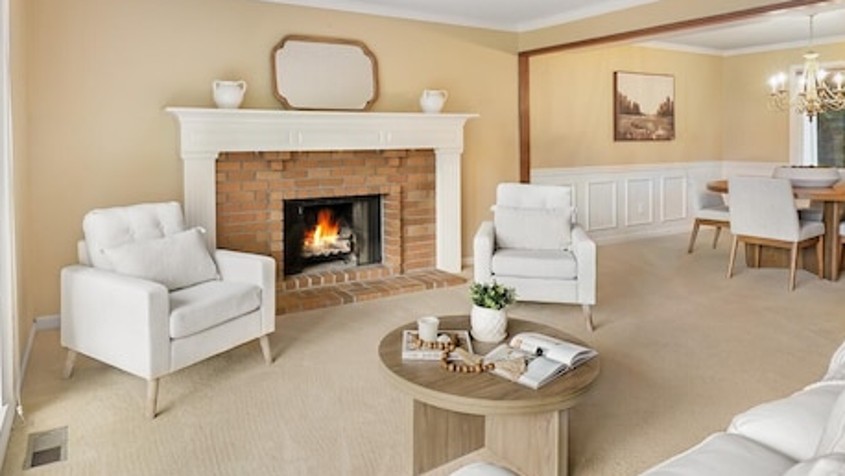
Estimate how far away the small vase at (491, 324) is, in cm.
231.4
